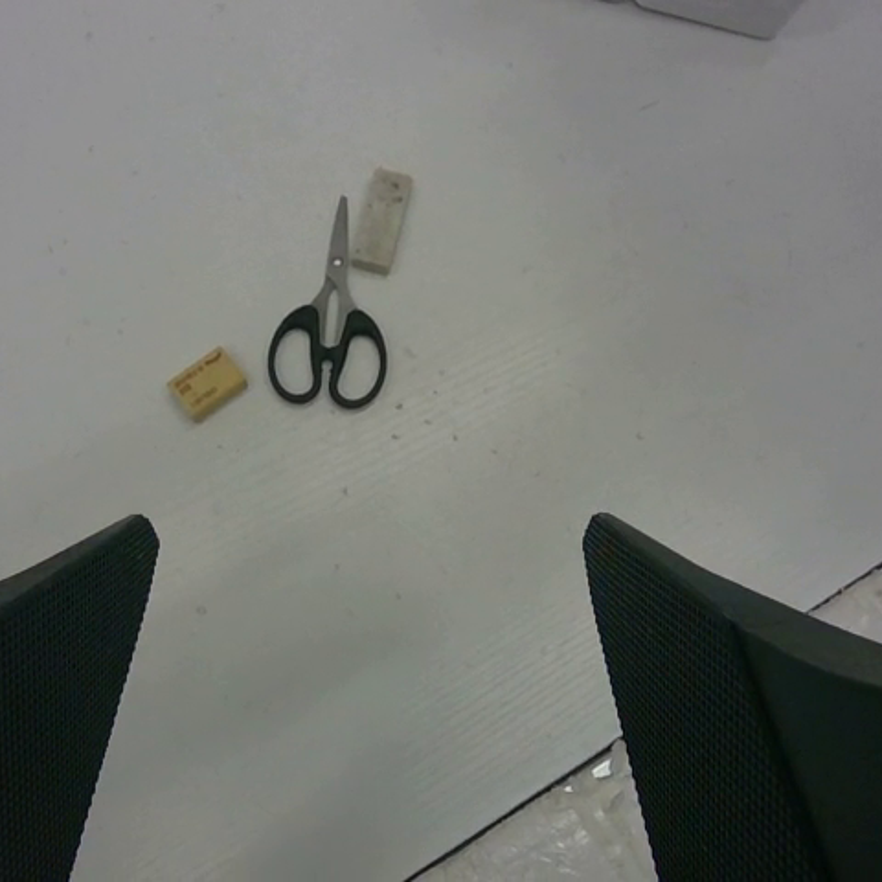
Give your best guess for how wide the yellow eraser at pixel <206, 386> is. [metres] Maybe 0.03 metres.
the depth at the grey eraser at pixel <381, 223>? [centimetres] The camera is 37 centimetres from the grey eraser at pixel <381, 223>.
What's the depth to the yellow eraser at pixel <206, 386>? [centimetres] That's 34 centimetres.
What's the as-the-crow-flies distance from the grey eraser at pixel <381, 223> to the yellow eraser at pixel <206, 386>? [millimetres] Looks like 122 millimetres.
